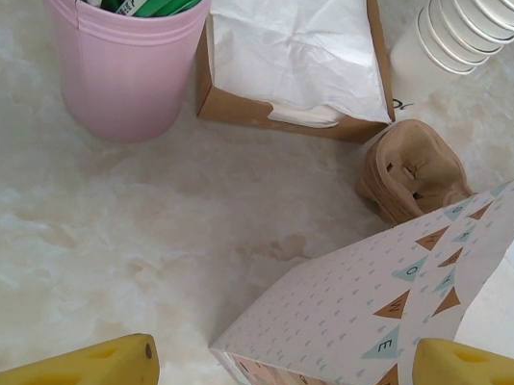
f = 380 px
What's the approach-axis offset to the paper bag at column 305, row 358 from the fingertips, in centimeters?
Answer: around 5.3 cm
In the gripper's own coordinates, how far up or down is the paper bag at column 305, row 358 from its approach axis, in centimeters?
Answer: 5.7 cm down
